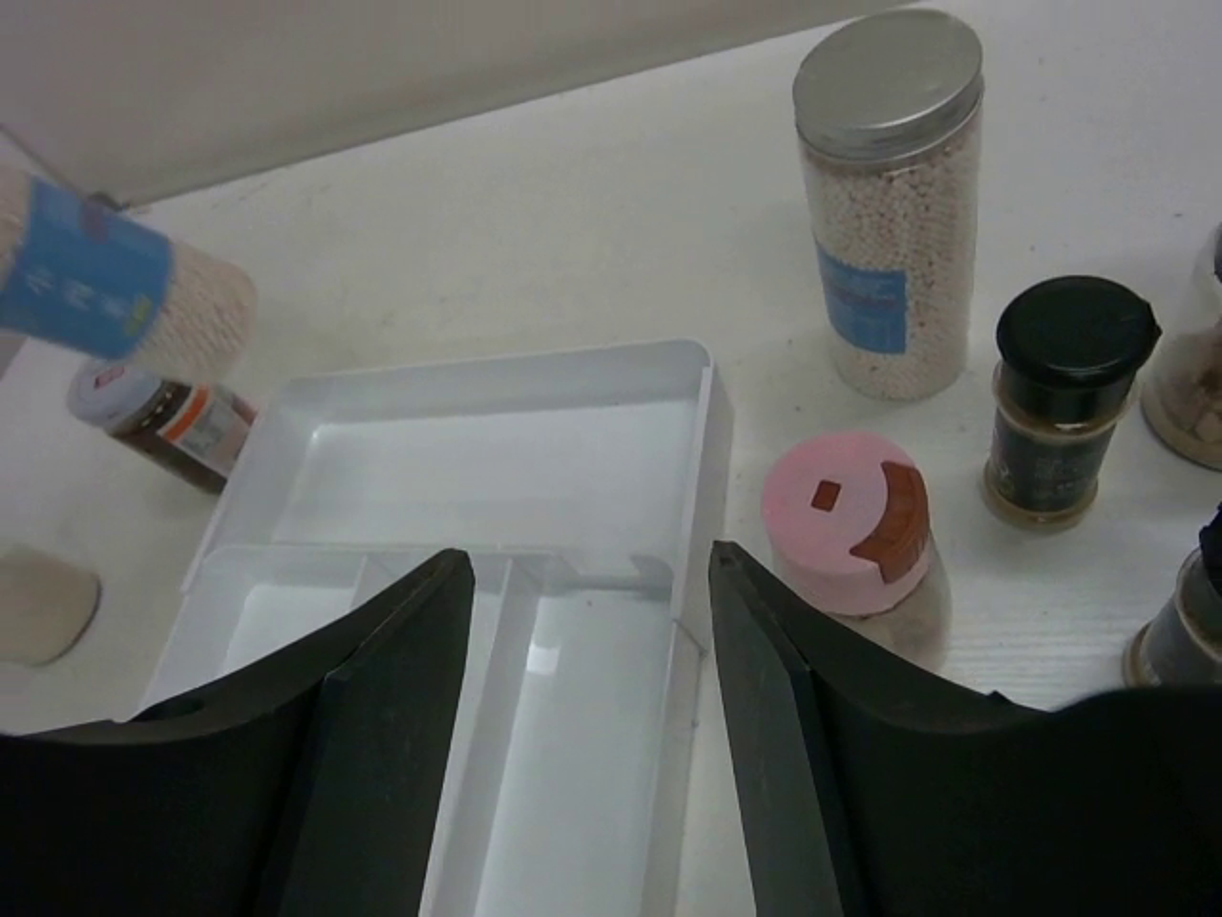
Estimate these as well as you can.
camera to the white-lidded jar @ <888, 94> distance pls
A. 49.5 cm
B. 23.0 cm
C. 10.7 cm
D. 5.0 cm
B
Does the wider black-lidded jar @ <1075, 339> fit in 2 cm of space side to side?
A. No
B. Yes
A
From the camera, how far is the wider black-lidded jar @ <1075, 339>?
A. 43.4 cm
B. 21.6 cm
B
